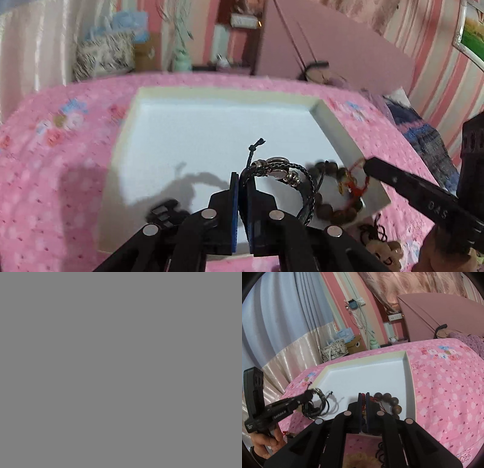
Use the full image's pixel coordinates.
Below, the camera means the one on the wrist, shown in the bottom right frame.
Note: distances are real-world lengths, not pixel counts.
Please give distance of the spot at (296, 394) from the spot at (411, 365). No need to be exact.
49 cm.
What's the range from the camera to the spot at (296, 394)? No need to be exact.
36 cm.
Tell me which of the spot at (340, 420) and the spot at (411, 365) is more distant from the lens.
The spot at (411, 365).
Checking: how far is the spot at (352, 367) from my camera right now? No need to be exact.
36 cm.
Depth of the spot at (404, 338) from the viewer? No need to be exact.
94 cm.
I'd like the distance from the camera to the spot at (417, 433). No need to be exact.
5 cm.
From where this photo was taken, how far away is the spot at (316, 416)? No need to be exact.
21 cm.
